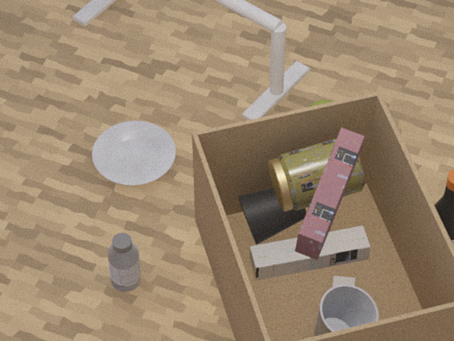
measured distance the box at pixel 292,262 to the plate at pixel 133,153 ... 0.36 m
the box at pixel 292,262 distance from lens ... 2.15 m
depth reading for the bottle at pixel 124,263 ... 2.10 m
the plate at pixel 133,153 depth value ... 2.33 m
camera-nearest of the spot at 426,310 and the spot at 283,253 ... the spot at 426,310
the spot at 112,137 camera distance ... 2.35 m
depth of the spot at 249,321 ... 1.94 m
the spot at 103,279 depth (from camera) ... 2.18 m
